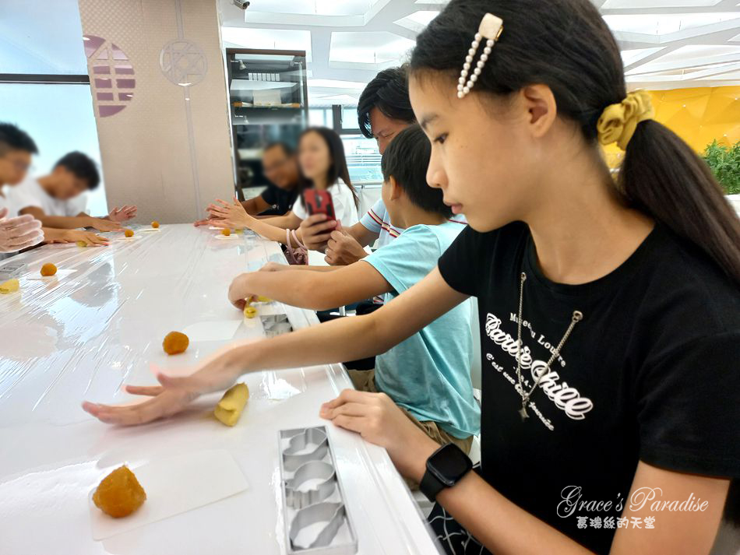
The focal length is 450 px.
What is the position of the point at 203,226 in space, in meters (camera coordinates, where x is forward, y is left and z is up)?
(2.46, 0.91, 0.28)

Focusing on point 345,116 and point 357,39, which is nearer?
point 345,116

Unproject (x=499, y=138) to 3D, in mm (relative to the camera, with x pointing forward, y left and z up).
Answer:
(490, -141, 151)

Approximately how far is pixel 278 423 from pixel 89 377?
350mm

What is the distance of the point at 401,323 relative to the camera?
777 millimetres

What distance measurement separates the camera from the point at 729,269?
43cm

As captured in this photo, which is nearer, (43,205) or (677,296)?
(677,296)

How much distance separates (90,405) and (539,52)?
0.67 m

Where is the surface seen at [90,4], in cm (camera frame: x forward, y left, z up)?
(259, 161, 157)

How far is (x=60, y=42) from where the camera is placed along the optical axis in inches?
154

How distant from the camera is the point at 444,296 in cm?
76

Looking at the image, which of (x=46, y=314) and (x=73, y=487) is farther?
(x=46, y=314)

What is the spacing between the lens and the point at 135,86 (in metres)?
2.73

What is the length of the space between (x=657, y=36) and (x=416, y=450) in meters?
7.06

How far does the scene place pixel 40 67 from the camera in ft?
11.9

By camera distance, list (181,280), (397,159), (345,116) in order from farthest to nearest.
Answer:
(181,280) > (397,159) > (345,116)

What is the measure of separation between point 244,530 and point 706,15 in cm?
692

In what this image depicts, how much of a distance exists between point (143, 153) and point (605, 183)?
115 inches

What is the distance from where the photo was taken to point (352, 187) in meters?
0.82

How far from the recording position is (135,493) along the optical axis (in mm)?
418

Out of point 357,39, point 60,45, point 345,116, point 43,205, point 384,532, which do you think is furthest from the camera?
point 357,39

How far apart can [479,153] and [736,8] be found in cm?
633

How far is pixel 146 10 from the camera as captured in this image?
8.77ft
